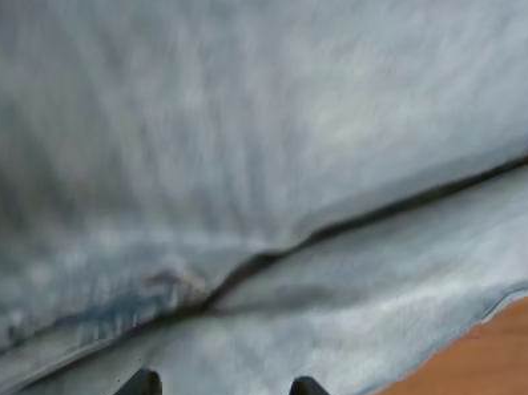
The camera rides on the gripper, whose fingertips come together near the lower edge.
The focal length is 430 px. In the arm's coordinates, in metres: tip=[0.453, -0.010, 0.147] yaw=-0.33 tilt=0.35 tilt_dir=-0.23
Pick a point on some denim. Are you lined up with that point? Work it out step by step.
Denim: pixel (240, 157)
Spot straight below the gripper: (126, 188)
Offset right in the picture ≈ 0.065 m
Offset up in the picture ≈ 0.012 m
Picture right, in the arm's axes = (cos(yaw), sin(yaw)) = (cos(-0.33), sin(-0.33)) = (0.946, -0.324)
Picture up, in the arm's axes = (-sin(yaw), cos(yaw)) = (0.324, 0.946)
Move = offset right · picture right + offset up · picture up = 0.065 · (0.946, -0.324) + 0.012 · (0.324, 0.946) = (0.065, -0.010) m
Goal = tip + move = (0.453, -0.010) + (0.065, -0.010) = (0.518, -0.020) m
Length of the move = √(0.065² + (-0.010)²) = 0.066 m
Lined up (within 0.02 m)? 0.066 ≥ 0.02, so no
